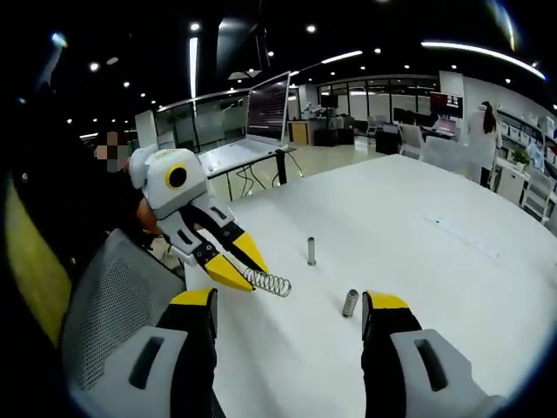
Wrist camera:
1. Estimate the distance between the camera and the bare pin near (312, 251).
Roughly 313 millimeters
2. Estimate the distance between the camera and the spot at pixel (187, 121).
Roughly 5052 millimeters
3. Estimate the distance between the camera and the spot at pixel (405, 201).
Roughly 483 millimeters
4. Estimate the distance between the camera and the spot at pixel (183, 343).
Roughly 71 millimeters
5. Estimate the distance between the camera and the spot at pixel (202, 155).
Roughly 700 millimeters
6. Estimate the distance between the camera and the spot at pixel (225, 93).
Roughly 5089 millimeters
